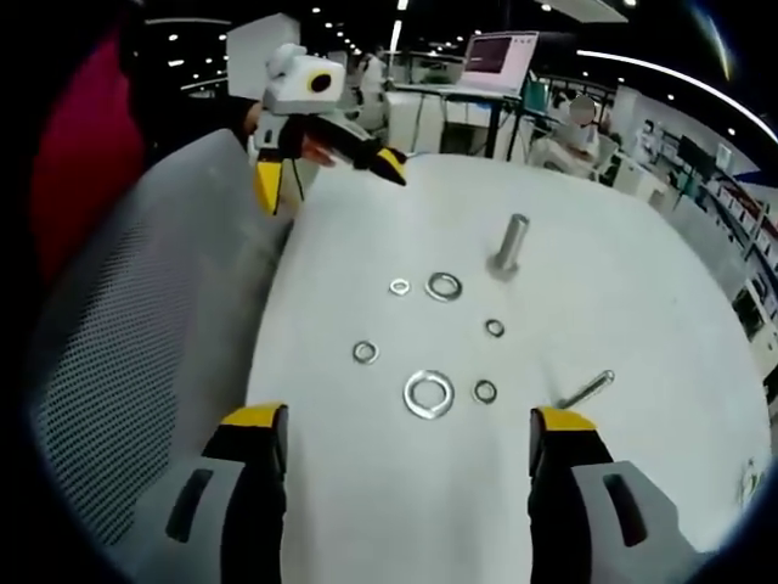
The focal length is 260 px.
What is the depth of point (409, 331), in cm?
20.6
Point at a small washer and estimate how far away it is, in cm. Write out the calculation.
Position in the image: (439, 276)
Opposite edges: (426, 287), (461, 287)
Size in pixels = 461 - 426 = 35 px
Actual size ≈ 3.4 cm
Depth = focal length * actual size / size in pixels = 260 * 3.4 / 35 = 25.3 cm
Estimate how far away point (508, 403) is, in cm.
16.5
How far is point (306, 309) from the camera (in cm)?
21.8
